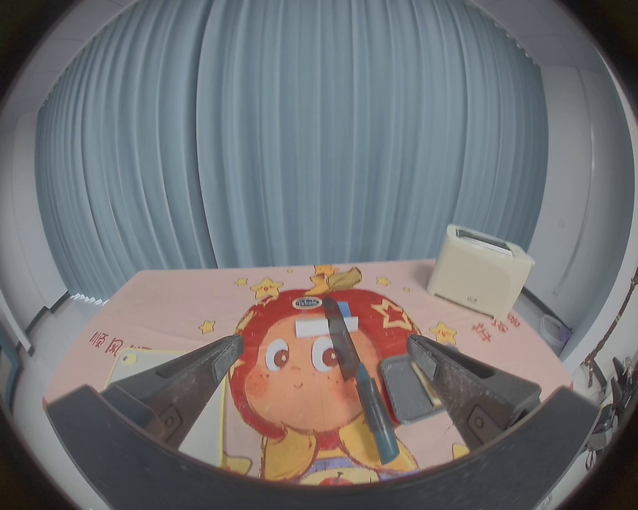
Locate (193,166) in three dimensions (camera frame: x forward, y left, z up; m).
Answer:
(0.742, 0.674, 0.478)

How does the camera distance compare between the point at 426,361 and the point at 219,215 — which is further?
the point at 219,215

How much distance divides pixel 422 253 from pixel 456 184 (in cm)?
54.5

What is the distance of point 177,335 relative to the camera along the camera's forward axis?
27.1 centimetres

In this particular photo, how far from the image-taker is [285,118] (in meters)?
0.71

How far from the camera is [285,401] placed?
0.642 feet

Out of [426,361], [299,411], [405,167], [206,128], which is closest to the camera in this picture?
[426,361]

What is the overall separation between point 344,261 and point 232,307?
2.733 ft

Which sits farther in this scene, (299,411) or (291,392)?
(291,392)

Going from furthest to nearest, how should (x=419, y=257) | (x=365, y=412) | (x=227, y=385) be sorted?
(x=419, y=257) → (x=227, y=385) → (x=365, y=412)

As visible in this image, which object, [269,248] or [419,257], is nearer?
[269,248]

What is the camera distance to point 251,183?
34.04 inches

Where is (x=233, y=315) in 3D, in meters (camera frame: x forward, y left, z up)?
(0.339, 0.186, -0.129)

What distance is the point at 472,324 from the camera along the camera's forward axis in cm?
29.5

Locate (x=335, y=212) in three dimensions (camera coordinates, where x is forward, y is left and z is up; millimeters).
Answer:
(963, -89, 239)

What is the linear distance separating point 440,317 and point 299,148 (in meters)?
0.90

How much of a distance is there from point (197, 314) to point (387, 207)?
1019 millimetres

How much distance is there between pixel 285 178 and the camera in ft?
2.79

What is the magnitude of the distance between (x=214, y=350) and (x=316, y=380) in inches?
8.59

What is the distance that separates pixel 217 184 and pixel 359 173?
2.518 feet

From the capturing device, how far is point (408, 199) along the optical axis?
3.192 feet

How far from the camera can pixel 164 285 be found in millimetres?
409

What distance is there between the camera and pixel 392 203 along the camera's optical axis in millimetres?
969
